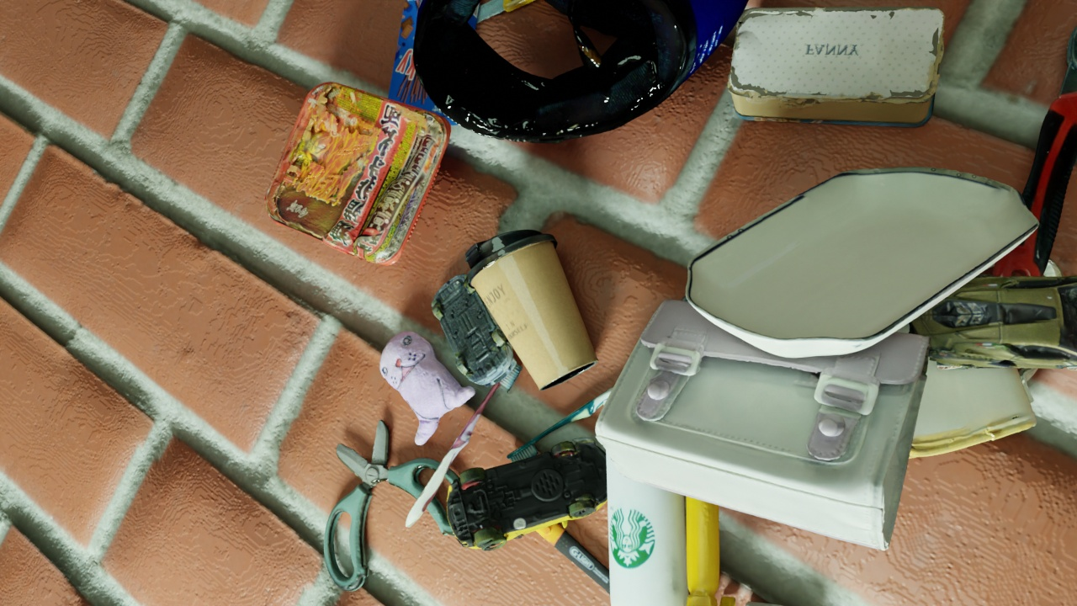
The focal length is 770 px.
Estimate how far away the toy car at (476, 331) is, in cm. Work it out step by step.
Edges: (443, 284), (508, 389)
True span across the line of sight ≈ 12.1 cm
Apparent span = sqrt((508 - 443)^2 + (389 - 284)^2) = 123 px
Distance = focal length * true span / apparent span = 770 * 12.1 / 123 = 75.7 cm
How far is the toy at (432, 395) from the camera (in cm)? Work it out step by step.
Edges: (392, 337), (461, 406)
True span across the line of sight ≈ 9.7 cm
Apparent span = sqrt((461 - 392)^2 + (406 - 337)^2) = 98 px
Distance = focal length * true span / apparent span = 770 * 9.7 / 98 = 76.2 cm
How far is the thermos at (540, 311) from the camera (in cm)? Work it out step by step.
Edges: (501, 234), (556, 385)
True span across the line of sight ≈ 14.8 cm
Apparent span = sqrt((556 - 501)^2 + (385 - 234)^2) = 161 px
Distance = focal length * true span / apparent span = 770 * 14.8 / 161 = 70.8 cm
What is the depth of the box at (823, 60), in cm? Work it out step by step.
Edges: (730, 66), (940, 66)
True span across the line of sight ≈ 18.1 cm
Apparent span = 940 - 730 = 210 px
Distance = focal length * true span / apparent span = 770 * 18.1 / 210 = 66.4 cm
